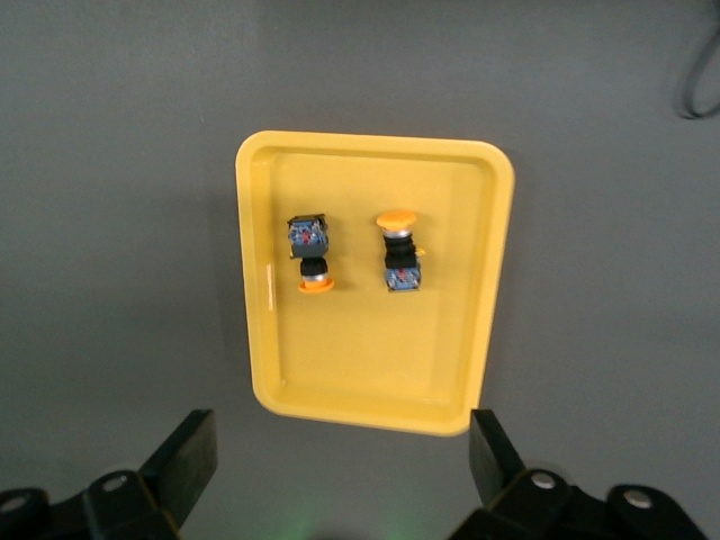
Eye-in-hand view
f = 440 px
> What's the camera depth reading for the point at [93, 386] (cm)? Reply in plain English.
Its depth is about 60.6 cm.
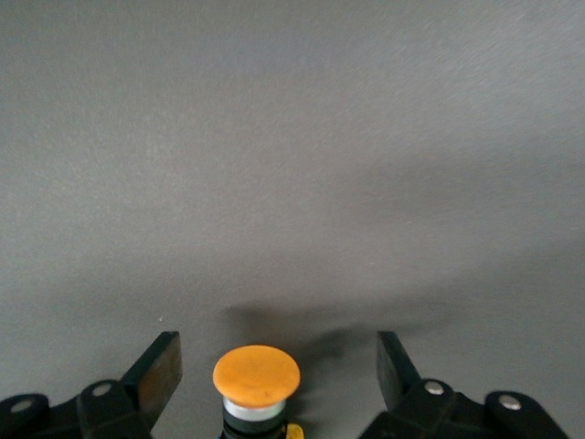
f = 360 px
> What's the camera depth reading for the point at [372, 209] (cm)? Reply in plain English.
Its depth is about 16.8 cm.
